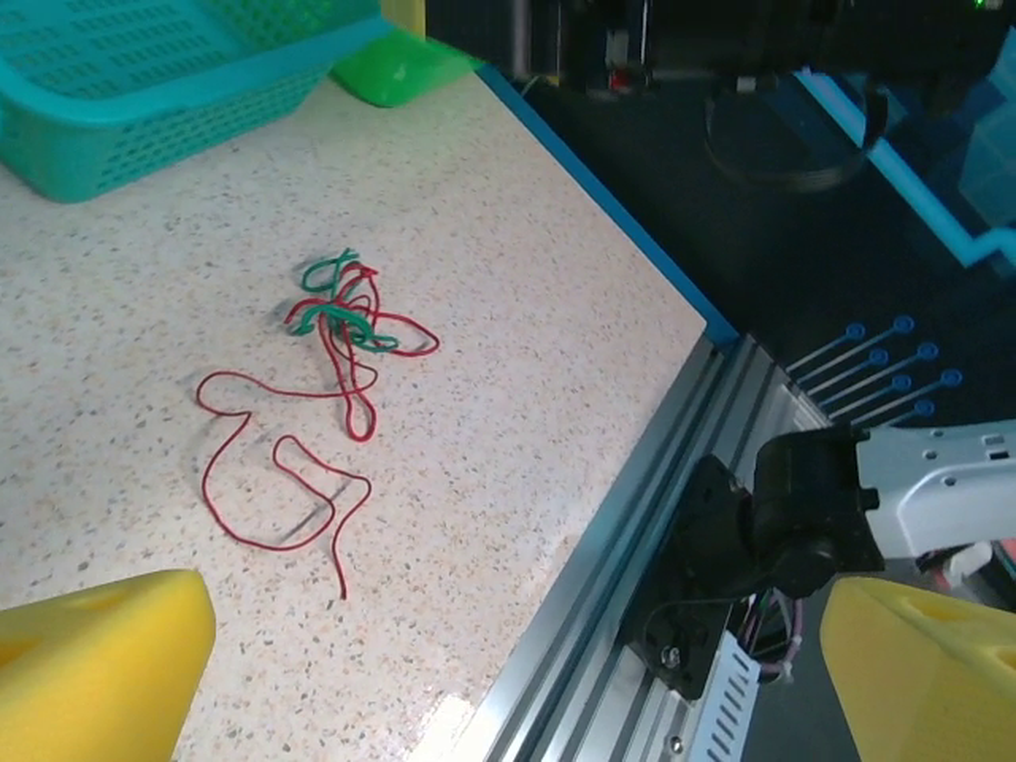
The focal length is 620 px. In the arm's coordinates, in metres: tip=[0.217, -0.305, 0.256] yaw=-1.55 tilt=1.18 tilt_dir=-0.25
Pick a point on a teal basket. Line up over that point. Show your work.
Teal basket: pixel (83, 83)
Going straight down, the gripper lands at: (204, 739)
Offset right in the picture ≈ -0.169 m
Offset up in the picture ≈ 0.333 m
Picture right, in the arm's axes = (cos(yaw), sin(yaw)) = (cos(-1.55), sin(-1.55)) = (0.021, -1.000)
Picture up, in the arm's axes = (-sin(yaw), cos(yaw)) = (1.000, 0.021)
Move = offset right * picture right + offset up * picture up = -0.169 * (0.021, -1.000) + 0.333 * (1.000, 0.021) = (0.329, 0.176) m
Goal = tip + move = (0.217, -0.305) + (0.329, 0.176) = (0.546, -0.129) m
Length of the move = sqrt(0.329^2 + 0.176^2) = 0.373 m
Already lined up (within 0.02 m)? 0.373 >= 0.02, so no
